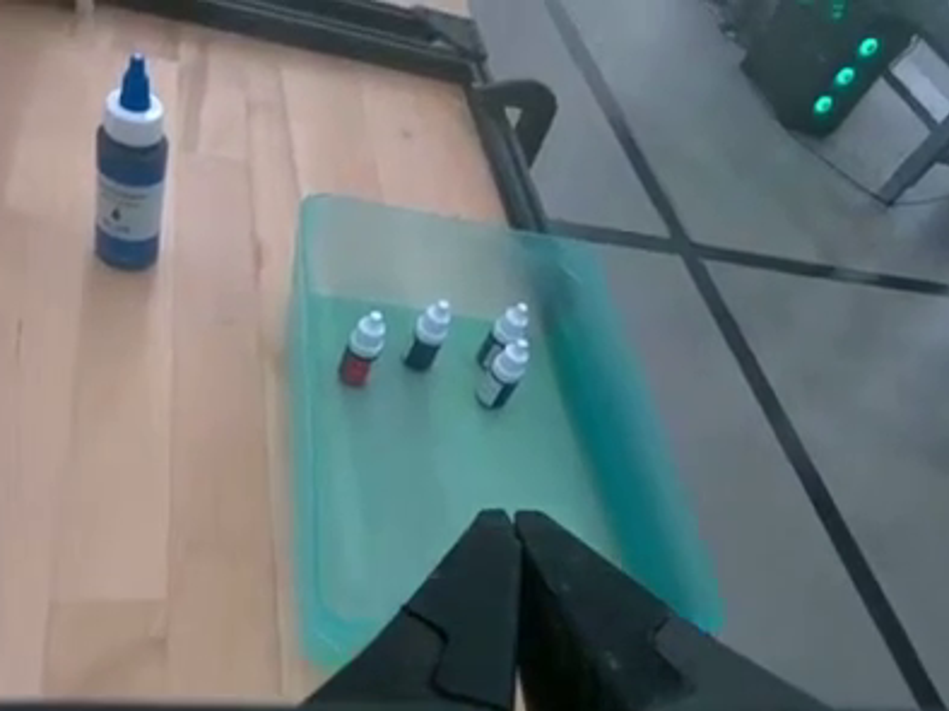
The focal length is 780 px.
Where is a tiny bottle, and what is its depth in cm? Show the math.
Location: (432, 328)
Edge pixels: (418, 369), (441, 300)
Apparent size = sqrt((441 - 418)**2 + (369 - 300)**2) = 73 px
Actual size ~ 4.4 cm
Distance from the camera = focal length * actual size / apparent size = 780 * 4.4 / 73 = 47.0 cm
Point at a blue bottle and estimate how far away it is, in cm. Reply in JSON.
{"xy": [131, 136], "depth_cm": 38.1}
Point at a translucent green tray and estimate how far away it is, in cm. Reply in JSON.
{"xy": [415, 459], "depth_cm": 42.7}
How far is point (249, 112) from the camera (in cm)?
56.8
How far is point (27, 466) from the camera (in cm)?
35.2
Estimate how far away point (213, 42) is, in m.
0.61
